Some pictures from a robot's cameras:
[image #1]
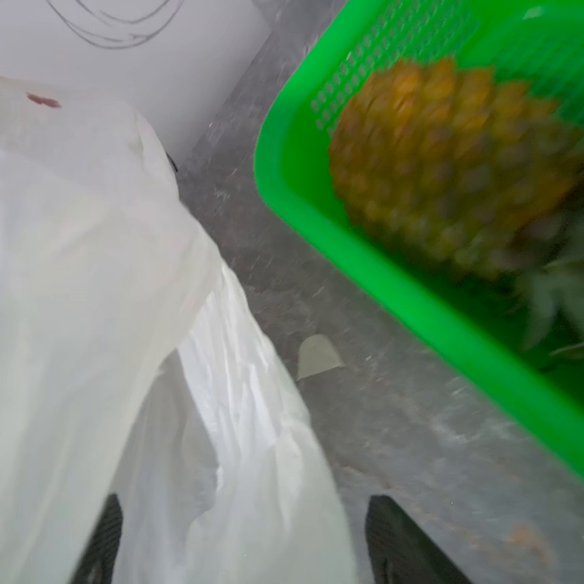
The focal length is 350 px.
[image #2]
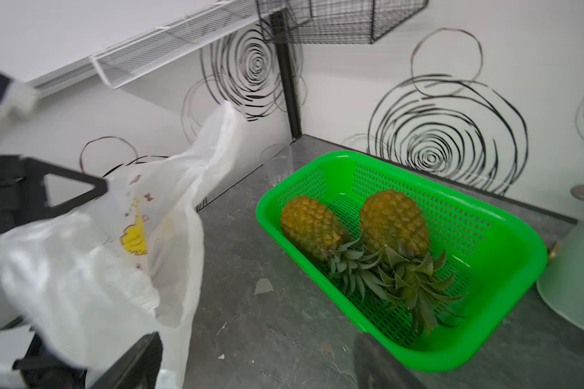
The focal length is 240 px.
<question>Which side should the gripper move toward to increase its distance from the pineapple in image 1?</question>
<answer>Left.</answer>
